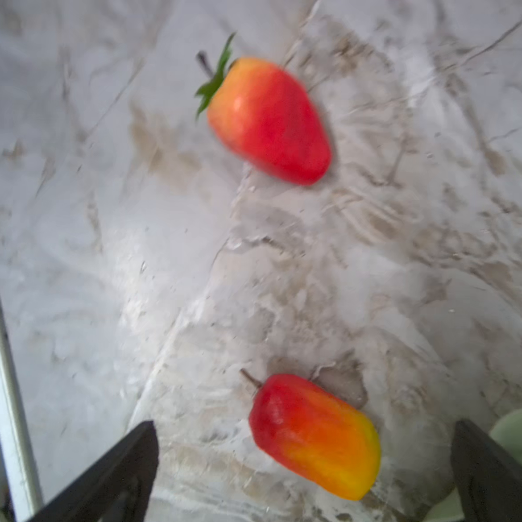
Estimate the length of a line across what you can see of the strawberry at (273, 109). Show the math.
True size ≈ 4.8 cm
Opposite edges: (240, 157), (295, 79)
Apparent size = √((295 − 240)² + (157 − 79)²) = 95 px
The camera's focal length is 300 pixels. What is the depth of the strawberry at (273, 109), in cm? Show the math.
Distance = focal length × true size / apparent size = 300 × 4.8 / 95 = 15.2 cm
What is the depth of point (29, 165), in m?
0.18
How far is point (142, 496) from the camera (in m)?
0.09
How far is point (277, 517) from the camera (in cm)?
17.9
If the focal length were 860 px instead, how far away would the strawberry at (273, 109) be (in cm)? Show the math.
Distance = focal length × true size / apparent size = 860 × 4.8 / 95 = 43.5 cm
